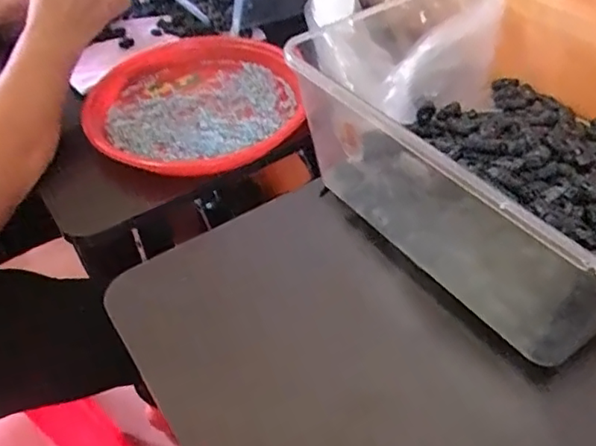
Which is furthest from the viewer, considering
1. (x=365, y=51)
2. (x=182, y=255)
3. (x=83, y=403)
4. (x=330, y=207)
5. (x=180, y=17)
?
(x=83, y=403)

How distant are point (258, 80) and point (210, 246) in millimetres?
265

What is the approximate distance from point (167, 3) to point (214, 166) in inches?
14.86

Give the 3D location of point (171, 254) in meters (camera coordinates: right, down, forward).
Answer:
(-0.108, 0.027, 0.502)

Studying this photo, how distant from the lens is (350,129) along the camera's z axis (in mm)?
432

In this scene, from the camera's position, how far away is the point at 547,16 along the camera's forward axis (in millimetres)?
624

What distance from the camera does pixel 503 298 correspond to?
17.03 inches

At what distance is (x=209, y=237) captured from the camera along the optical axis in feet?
1.677

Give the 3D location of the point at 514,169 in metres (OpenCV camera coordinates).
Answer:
(0.169, -0.042, 0.463)

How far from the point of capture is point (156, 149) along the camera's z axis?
611mm

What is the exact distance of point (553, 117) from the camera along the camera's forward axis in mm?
570

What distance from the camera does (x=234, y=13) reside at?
2.425 feet

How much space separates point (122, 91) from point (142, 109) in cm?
5.4

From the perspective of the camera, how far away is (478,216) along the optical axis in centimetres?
44.7

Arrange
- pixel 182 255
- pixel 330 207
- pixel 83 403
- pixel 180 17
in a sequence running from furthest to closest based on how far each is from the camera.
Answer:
pixel 83 403
pixel 180 17
pixel 330 207
pixel 182 255

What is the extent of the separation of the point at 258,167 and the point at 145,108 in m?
0.152

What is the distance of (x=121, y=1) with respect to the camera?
759 mm

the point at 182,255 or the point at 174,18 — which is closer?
the point at 182,255

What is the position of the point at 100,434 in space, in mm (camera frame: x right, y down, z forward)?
(-358, 384, 1071)

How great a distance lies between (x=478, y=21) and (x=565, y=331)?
32.8 cm

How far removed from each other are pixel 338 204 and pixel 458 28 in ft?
0.671

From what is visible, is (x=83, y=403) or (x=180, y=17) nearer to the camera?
(x=180, y=17)

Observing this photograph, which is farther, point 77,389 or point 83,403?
point 83,403
